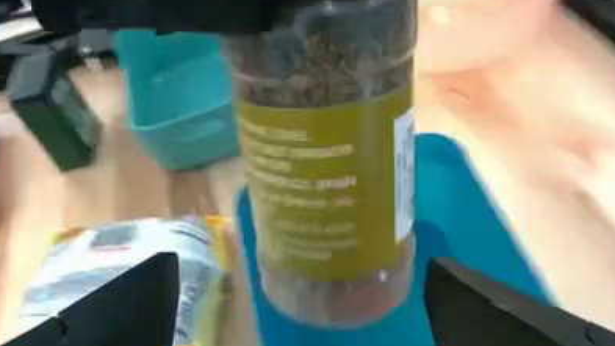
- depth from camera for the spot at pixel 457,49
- 40.0 centimetres.
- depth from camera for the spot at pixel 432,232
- 32.6 centimetres.
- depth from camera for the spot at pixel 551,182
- 34.1 centimetres.
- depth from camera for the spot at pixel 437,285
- 10.0 centimetres.
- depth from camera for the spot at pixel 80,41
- 50.6 centimetres.
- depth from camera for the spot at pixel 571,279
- 29.7 centimetres.
